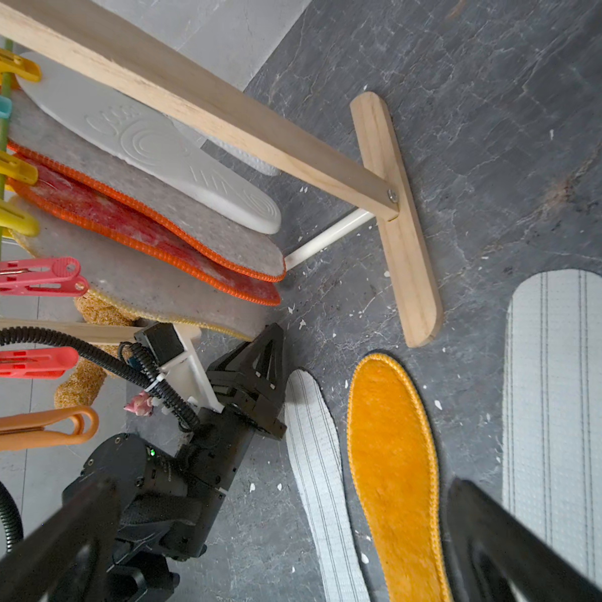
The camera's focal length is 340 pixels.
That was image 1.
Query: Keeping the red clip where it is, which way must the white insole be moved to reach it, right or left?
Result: left
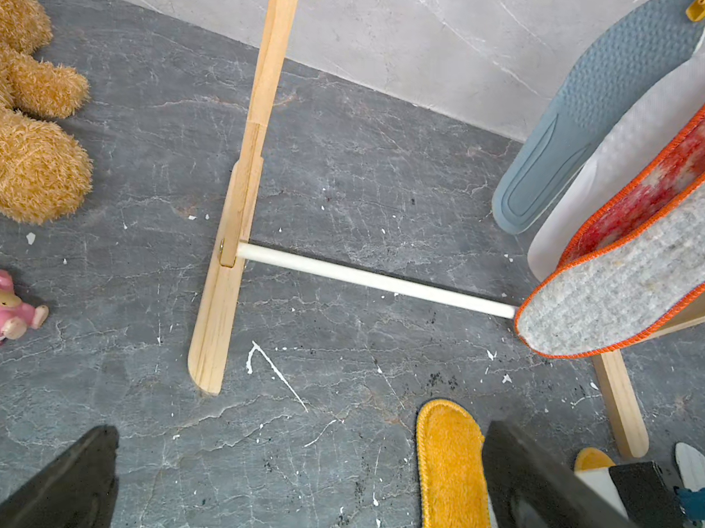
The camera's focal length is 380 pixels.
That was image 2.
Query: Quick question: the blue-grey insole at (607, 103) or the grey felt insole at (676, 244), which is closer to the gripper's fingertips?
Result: grey felt insole
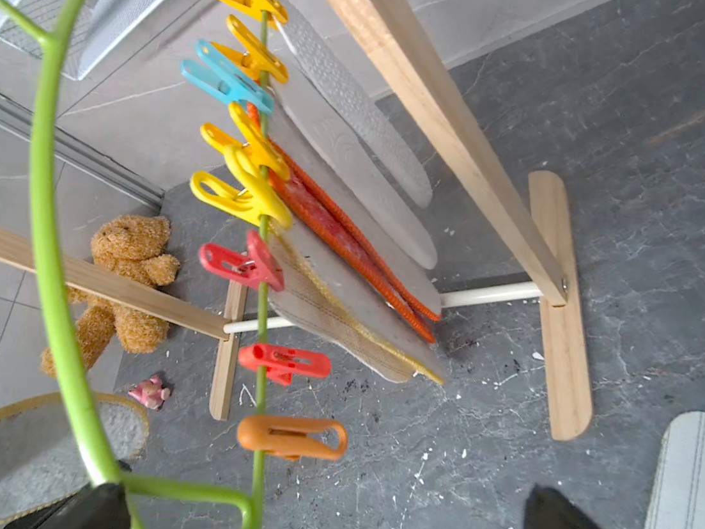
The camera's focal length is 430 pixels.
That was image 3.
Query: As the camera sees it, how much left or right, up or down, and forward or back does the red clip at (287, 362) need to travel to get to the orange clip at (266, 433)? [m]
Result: left 0.007, then down 0.024, then back 0.022
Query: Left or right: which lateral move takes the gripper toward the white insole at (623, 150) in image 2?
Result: right
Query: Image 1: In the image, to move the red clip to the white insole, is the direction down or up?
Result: down
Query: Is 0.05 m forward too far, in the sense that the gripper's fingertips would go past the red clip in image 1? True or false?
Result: false
